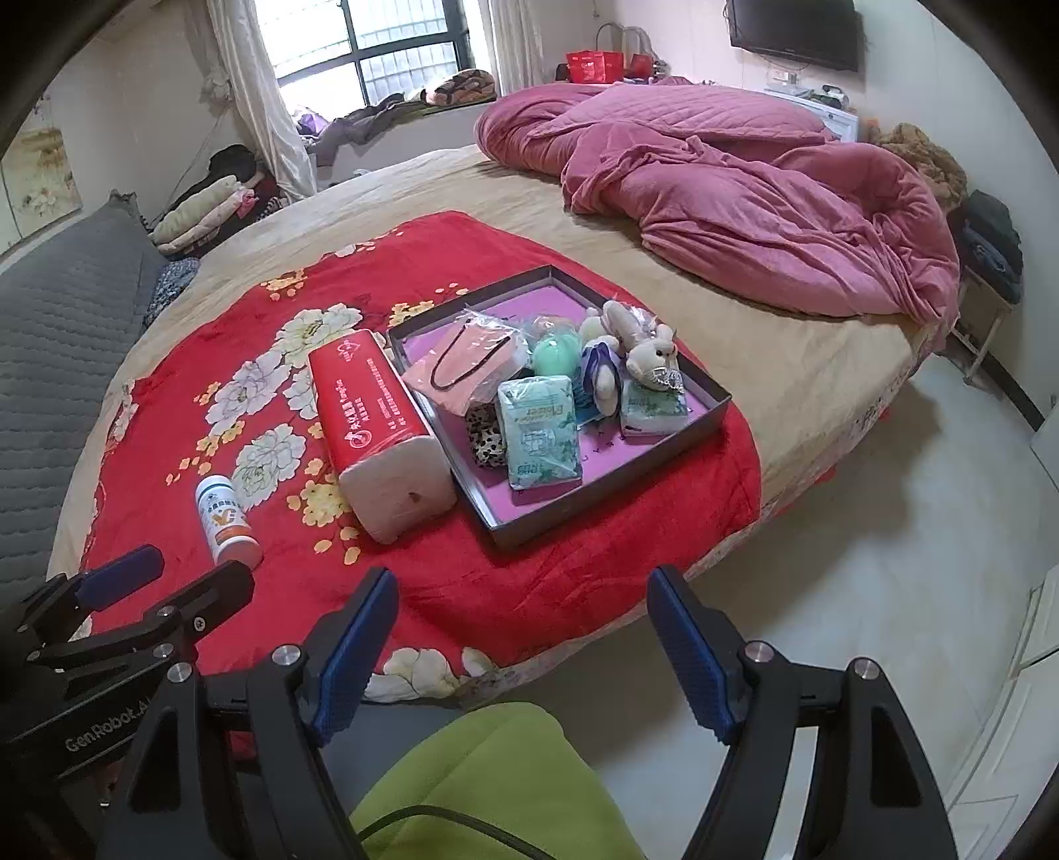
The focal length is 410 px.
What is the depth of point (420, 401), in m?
0.39
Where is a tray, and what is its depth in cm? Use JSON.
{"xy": [560, 288], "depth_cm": 48.3}
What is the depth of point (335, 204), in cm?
113.2
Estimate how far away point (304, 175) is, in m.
1.70
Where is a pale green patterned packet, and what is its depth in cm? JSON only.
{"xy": [538, 422], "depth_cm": 28.6}
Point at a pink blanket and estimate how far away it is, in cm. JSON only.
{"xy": [736, 186], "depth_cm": 41.3}
